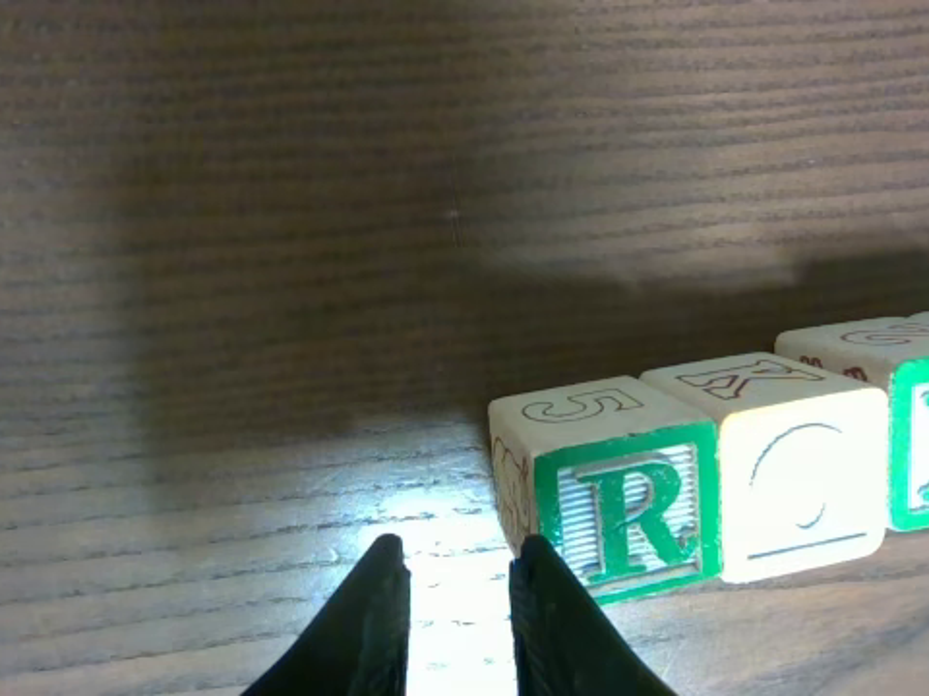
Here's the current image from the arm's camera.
Tell me the end-effector-frame translation to the blank cream-faced cube at column 802, row 416.
Answer:
right: 5.6 centimetres, up: 1.9 centimetres, forward: 1.4 centimetres
